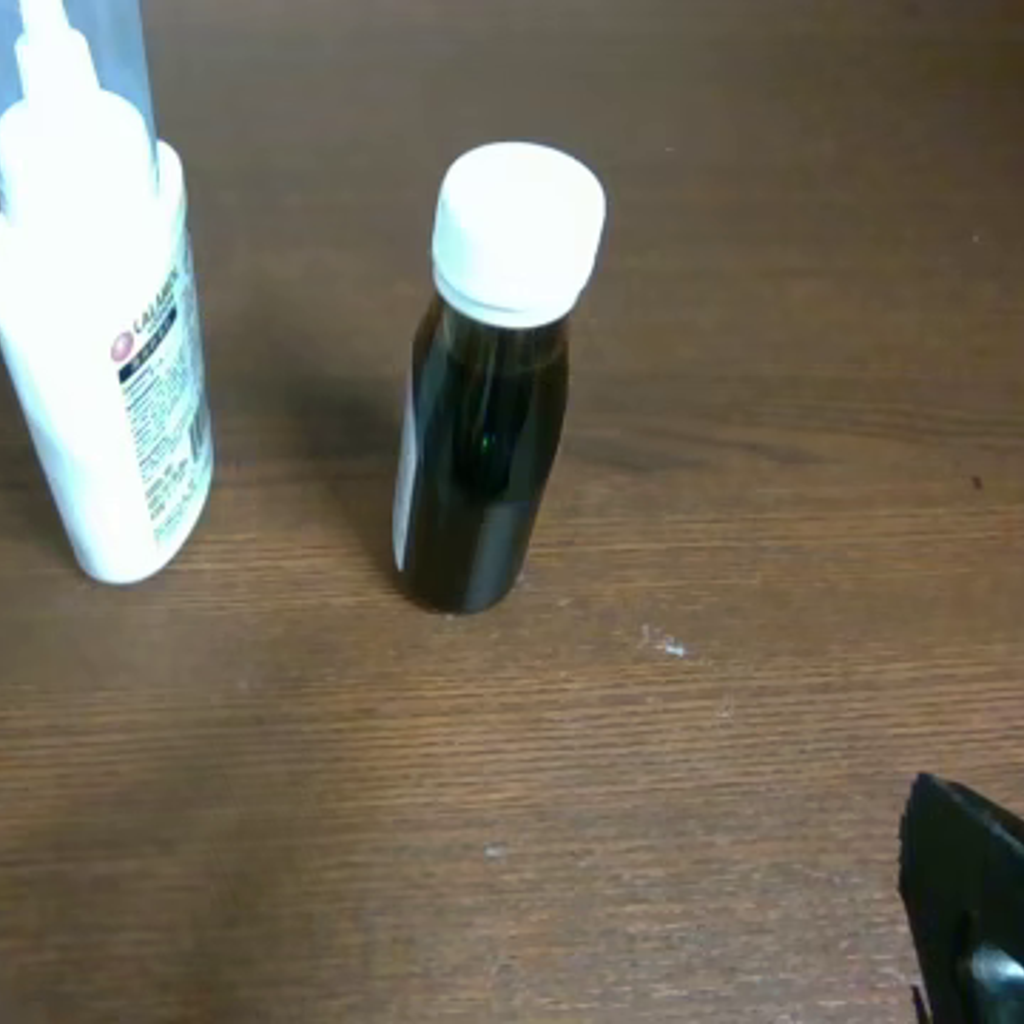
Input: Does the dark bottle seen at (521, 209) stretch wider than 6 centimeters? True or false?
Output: false
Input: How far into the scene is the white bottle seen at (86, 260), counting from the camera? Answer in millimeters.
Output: 167 millimeters
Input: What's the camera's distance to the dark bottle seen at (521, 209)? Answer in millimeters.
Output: 163 millimeters
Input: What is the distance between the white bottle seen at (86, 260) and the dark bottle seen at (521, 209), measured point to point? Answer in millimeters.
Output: 79 millimeters
